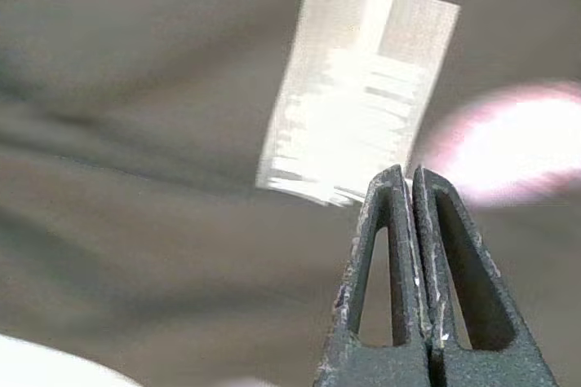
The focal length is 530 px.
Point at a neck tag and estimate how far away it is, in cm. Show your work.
Location: (355, 90)
Edge pixels: (283, 76), (424, 114)
Size in pixels = √((424 − 283)² + (114 − 76)²) = 146 px
Physical size ≈ 5.8 cm
Distance = focal length × physical size / size in pixels = 530 × 5.8 / 146 = 21.1 cm
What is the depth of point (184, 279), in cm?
20.6
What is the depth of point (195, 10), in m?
0.207
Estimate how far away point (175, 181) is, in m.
0.209
